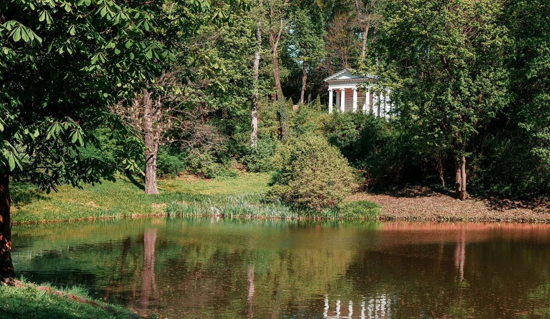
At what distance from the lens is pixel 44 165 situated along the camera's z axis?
36.5 feet

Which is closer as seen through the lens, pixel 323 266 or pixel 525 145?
pixel 323 266

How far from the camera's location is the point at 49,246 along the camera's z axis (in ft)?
58.7

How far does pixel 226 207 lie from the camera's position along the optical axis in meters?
27.2

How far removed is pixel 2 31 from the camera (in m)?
8.92

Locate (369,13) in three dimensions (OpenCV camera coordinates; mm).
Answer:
(9368, -14450, 53719)

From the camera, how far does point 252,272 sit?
15102mm

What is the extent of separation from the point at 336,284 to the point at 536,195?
1953cm

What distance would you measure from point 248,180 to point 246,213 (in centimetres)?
948

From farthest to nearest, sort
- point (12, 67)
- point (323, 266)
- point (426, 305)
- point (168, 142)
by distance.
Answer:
point (168, 142) > point (323, 266) > point (426, 305) > point (12, 67)

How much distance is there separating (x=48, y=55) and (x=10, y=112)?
120 cm

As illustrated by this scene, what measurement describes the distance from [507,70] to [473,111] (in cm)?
265

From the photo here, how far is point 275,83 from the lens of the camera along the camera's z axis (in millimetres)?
52688

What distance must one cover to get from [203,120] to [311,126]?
829 centimetres

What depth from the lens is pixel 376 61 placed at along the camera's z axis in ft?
117

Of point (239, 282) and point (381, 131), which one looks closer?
point (239, 282)

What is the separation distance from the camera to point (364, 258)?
17.5 meters

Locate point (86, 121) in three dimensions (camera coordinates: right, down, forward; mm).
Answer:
(-3770, -767, 10875)

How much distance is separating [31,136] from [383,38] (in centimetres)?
2406

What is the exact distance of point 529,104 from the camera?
87.1ft

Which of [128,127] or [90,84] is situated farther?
[128,127]

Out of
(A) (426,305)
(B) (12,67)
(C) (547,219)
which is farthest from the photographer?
(C) (547,219)

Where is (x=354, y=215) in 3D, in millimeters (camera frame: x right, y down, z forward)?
(3963, 2782, 26891)
